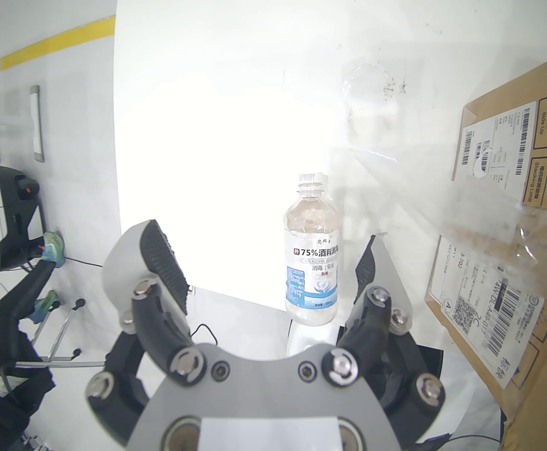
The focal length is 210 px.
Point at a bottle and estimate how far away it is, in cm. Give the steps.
Position in the image: (312, 221)
Edges: (311, 173), (311, 325)
Apparent size = 325 - 173 = 152 px
True size ~ 17.4 cm
Distance = focal length * true size / apparent size = 210 * 17.4 / 152 = 24.0 cm
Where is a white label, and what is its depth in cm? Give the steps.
Position in the image: (310, 254)
Edges: (286, 269), (337, 269)
Apparent size = 337 - 286 = 51 px
True size ~ 5.7 cm
Distance = focal length * true size / apparent size = 210 * 5.7 / 51 = 23.5 cm
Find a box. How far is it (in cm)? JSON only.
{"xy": [477, 320], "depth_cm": 15.9}
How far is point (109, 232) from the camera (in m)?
1.228
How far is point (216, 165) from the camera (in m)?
0.294
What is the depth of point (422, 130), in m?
0.217
